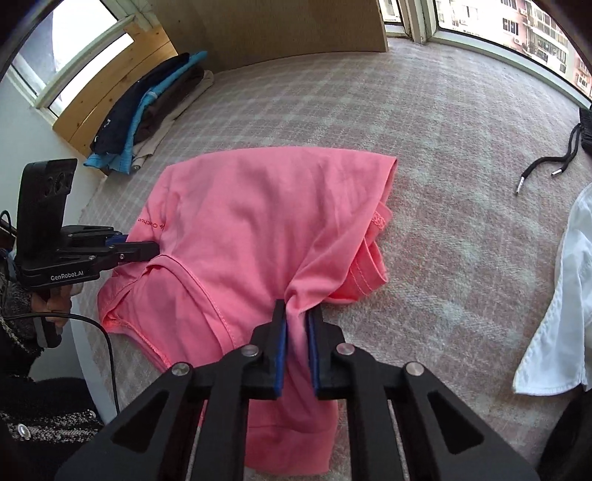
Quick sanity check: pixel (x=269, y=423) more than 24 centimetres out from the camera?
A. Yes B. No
B
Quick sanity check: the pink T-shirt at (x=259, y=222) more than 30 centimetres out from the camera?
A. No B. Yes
A
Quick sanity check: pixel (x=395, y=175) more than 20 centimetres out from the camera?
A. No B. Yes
A
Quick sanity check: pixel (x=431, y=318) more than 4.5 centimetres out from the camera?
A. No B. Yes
B
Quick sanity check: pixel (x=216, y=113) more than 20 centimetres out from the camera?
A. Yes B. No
A
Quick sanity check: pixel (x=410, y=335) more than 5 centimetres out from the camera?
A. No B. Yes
B
